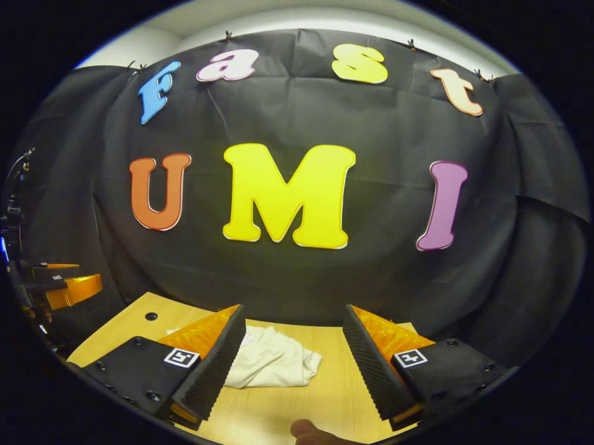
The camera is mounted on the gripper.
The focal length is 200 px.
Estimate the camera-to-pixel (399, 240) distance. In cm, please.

about 55.3 centimetres

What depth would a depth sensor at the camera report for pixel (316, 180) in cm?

about 54.0 centimetres

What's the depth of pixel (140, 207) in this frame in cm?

about 61.6 centimetres

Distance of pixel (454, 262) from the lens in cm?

about 55.2 centimetres

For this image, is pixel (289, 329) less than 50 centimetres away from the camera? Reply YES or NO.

NO

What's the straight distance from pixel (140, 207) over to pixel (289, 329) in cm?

about 79.4 centimetres

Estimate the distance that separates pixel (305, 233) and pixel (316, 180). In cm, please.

about 17.7 centimetres

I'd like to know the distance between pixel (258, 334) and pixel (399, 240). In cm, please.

about 57.7 centimetres

